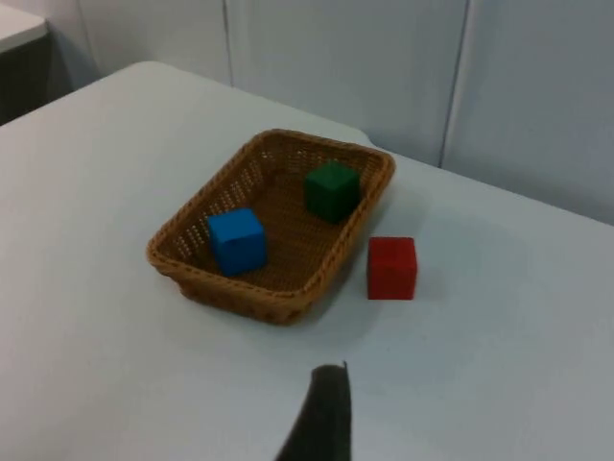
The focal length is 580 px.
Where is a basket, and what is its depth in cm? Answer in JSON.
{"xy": [308, 249], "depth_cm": 67.8}
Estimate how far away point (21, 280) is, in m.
0.663
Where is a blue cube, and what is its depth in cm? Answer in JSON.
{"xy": [237, 242], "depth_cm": 61.8}
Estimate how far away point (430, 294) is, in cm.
63.5
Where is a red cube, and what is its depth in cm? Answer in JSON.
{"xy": [393, 263], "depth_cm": 59.9}
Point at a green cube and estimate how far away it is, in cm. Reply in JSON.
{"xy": [333, 184], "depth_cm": 68.5}
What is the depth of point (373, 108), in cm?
86.5
